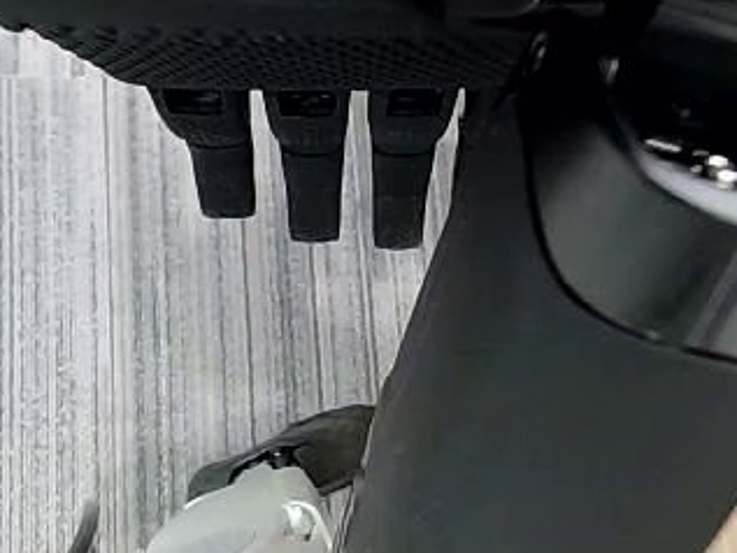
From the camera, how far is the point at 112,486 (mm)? 622
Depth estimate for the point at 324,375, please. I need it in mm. 668
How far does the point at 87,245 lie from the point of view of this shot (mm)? 637
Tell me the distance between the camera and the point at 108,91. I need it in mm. 653
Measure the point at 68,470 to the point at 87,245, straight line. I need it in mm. 193
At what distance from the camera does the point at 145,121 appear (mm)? 657
